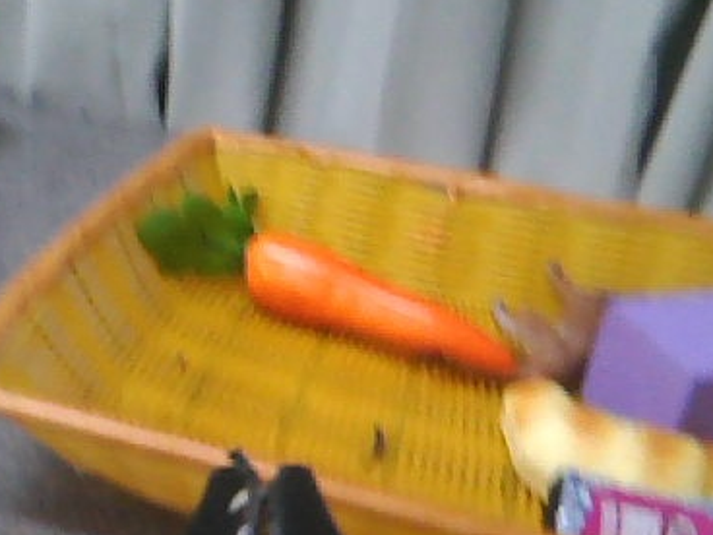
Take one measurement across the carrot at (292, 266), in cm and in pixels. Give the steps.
True size ≈ 18.4 cm
Edges: (157, 211), (514, 357)
Apparent size = √((514 − 157)² + (357 − 211)²) = 386 px
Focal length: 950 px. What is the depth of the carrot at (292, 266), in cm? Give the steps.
Depth = focal length × true size ÷ apparent size = 950 × 18.4 ÷ 386 = 45.3 cm
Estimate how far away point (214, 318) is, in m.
0.470
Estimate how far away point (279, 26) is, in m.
0.680
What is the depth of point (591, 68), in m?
0.627
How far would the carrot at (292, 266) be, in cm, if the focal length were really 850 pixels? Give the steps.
Depth = focal length × true size ÷ apparent size = 850 × 18.4 ÷ 386 = 40.5 cm
